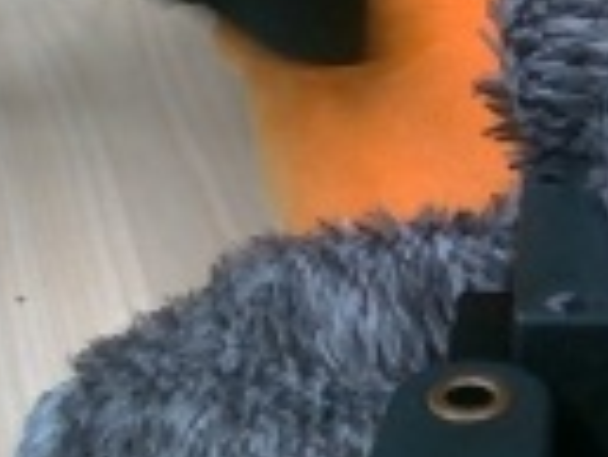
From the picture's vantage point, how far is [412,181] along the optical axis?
127 mm

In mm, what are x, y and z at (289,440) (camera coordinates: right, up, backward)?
(-1, -19, -95)

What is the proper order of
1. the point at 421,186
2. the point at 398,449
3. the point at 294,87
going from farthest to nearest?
the point at 294,87, the point at 421,186, the point at 398,449

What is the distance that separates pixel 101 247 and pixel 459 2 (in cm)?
15.7

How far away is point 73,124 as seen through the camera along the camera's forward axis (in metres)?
0.30

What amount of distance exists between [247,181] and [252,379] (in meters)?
0.17

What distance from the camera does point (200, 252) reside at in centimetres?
25.4

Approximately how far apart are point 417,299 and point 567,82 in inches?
0.99

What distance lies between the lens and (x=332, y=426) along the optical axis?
0.310 ft

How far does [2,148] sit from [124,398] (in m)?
0.21

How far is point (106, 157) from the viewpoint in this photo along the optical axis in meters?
0.29

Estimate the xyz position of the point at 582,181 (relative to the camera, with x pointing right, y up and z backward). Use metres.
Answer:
(0.024, 0.004, -0.088)

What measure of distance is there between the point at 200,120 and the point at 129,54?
4.4cm

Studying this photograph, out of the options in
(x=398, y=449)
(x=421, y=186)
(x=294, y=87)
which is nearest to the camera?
(x=398, y=449)

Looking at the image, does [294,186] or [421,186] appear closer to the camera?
[421,186]

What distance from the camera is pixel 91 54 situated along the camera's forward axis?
321 mm

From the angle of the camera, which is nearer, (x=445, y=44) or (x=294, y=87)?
(x=445, y=44)

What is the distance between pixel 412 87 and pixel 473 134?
0.040 feet

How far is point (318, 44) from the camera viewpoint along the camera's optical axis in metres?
0.11

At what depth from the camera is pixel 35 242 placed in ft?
0.90

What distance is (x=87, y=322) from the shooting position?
25.1cm

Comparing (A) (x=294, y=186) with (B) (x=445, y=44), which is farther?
(A) (x=294, y=186)

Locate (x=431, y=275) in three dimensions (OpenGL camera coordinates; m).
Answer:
(0.012, -0.005, -0.099)
